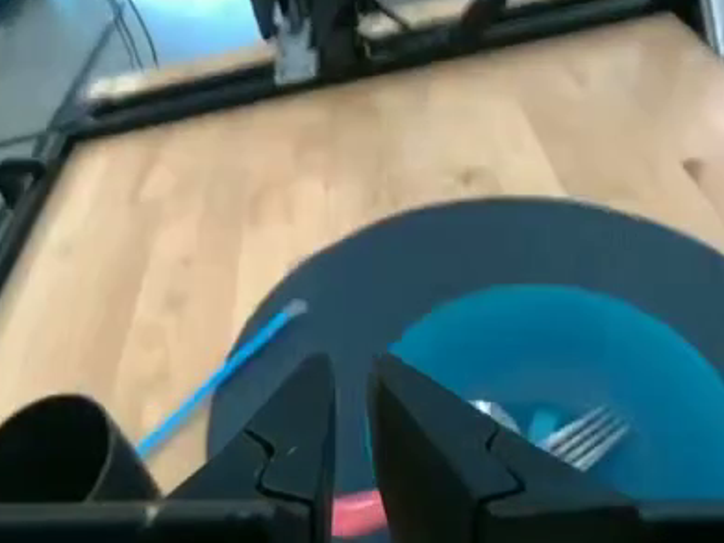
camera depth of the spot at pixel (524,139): 22.6 in
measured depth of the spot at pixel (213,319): 19.1 in
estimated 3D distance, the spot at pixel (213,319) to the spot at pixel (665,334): 12.6 in
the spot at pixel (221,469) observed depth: 2.5 in
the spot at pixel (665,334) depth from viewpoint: 12.8 in
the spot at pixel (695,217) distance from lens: 18.6 in
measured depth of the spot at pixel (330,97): 27.5 in
